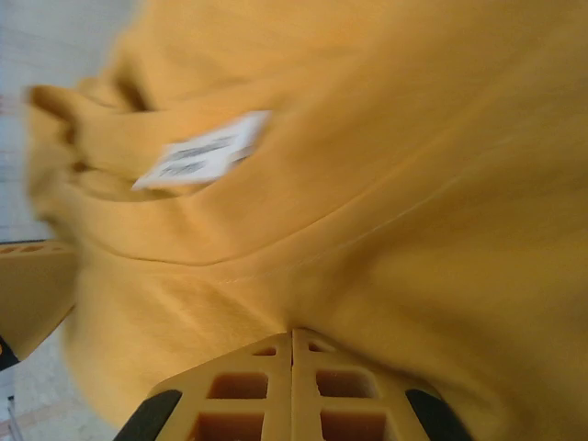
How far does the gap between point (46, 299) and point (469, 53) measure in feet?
0.628

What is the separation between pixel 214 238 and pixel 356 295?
0.042 metres

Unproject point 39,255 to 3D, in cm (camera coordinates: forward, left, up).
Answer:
(16.2, 11.4, -1.7)

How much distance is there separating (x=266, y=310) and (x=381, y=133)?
0.051m

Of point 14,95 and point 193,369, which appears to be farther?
point 14,95

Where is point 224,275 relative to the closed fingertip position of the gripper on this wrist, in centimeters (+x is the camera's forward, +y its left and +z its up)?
(0.4, 1.9, 1.9)

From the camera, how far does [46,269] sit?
16.4cm

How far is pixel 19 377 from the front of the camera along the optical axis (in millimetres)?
509

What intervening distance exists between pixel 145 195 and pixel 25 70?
16.09 inches

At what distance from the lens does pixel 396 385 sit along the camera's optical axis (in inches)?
2.59

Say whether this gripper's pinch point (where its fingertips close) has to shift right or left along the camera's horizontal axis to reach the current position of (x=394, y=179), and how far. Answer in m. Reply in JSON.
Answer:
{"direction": "right", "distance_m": 0.020}

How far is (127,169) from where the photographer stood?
5.28 inches

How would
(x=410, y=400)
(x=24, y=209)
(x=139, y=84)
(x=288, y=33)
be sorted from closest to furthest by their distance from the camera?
(x=410, y=400) < (x=288, y=33) < (x=139, y=84) < (x=24, y=209)

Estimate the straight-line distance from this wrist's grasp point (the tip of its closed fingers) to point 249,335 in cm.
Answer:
1.3

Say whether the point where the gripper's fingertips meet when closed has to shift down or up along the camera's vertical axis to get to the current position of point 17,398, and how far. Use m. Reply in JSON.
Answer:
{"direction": "down", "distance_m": 0.228}

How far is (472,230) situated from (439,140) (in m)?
0.018

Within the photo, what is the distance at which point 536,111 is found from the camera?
0.062 meters

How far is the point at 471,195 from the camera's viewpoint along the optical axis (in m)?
0.066

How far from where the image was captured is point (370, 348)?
7.5 centimetres

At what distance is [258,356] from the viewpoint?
0.077 meters

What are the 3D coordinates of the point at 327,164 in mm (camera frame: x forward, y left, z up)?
(80, -8, 12)

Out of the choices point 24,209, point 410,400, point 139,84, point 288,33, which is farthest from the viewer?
point 24,209

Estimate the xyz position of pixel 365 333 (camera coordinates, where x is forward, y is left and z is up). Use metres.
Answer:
(0.076, -0.015, -0.024)

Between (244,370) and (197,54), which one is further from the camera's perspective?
(197,54)

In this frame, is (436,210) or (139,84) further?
(139,84)

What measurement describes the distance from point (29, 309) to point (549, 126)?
0.677ft

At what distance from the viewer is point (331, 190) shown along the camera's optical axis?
0.079m
